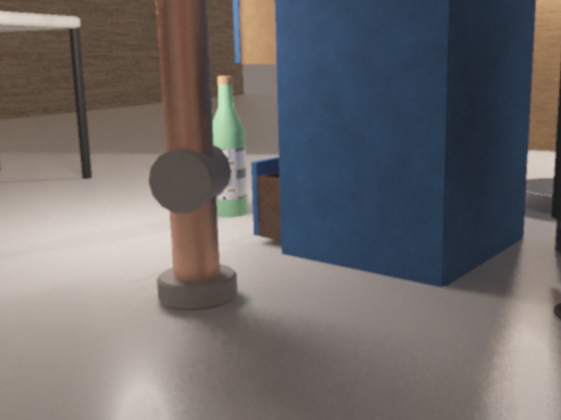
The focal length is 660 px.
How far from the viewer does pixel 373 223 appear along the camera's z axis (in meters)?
1.023

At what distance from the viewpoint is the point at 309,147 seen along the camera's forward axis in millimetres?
1076

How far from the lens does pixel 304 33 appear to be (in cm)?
103.9

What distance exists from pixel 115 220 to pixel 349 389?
88.4 cm

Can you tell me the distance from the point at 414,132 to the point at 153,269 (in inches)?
18.75

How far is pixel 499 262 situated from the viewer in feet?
3.536

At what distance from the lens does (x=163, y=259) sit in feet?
3.763

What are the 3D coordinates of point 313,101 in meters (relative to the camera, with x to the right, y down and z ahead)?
(0.053, -0.174, 1.053)

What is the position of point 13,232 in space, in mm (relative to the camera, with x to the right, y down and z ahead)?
(-537, 46, 1362)

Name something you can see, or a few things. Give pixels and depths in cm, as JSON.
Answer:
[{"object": "bottle", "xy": [234, 149], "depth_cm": 141.0}]

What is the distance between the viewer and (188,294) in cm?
90.2

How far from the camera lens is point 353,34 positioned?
982 mm

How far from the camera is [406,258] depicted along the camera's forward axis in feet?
3.271
